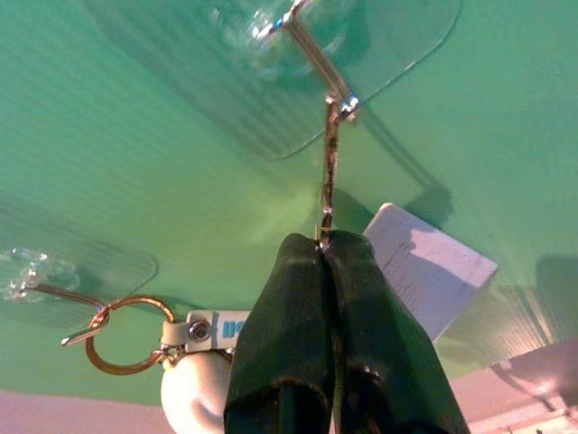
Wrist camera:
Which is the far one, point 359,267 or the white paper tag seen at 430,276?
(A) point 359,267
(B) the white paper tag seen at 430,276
(B)
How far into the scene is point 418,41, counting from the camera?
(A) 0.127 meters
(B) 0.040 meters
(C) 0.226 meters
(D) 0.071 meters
(D)
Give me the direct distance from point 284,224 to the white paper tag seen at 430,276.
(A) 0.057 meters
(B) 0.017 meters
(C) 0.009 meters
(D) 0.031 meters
(A)
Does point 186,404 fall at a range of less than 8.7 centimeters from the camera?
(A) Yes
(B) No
(B)
